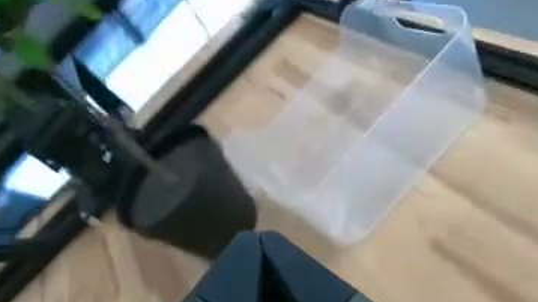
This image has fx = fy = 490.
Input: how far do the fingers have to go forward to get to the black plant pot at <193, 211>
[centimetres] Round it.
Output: That'd be 29 centimetres.
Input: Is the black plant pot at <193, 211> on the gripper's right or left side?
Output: The black plant pot at <193, 211>? left.
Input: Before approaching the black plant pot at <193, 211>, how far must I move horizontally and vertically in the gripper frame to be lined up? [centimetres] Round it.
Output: Move 3 centimetres left and 13 centimetres down.
